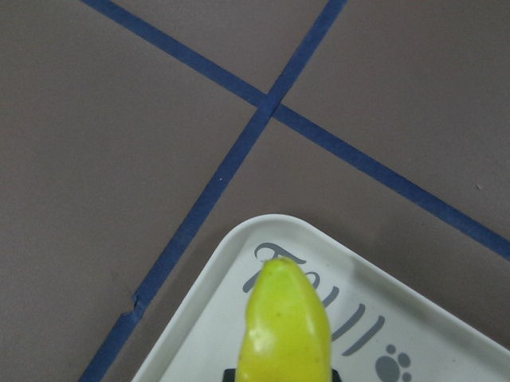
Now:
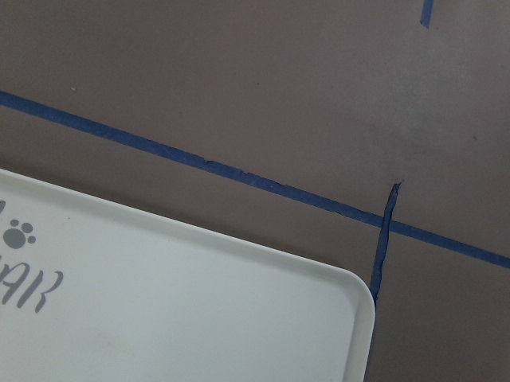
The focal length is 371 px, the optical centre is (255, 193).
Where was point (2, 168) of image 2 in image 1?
[386, 274]
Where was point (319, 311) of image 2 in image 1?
out of view
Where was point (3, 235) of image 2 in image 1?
[376, 363]
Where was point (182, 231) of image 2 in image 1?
out of view
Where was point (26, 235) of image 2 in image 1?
[402, 369]
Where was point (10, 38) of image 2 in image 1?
[418, 113]
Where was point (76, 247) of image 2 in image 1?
out of view
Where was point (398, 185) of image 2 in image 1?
out of view
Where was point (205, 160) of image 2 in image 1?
out of view
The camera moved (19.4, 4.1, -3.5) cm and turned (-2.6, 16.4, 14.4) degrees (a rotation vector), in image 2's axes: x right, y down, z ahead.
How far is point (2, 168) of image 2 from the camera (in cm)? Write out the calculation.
Match in image 1: (386, 274)
Lens distortion: small
With the camera's turn undone = (386, 274) rotated by (2.6, -16.4, -14.4) degrees = (288, 232)
Parallax in x = 288 − 2 = 286 px
Pixels from centre = 288 − 255 = 33 px
Depth = (focal length × move right − pixels from centre × move ahead) / parallax = (371 × 19.4 − 33 × (-3.5)) / 286 = (7197.4 − (-115.5)) / 286 = 7312.9 / 286 = 25.6 cm
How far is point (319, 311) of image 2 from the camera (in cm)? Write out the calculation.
Match in image 1: out of view, so can't triangulate
Estimated depth ≈ 29.5 cm
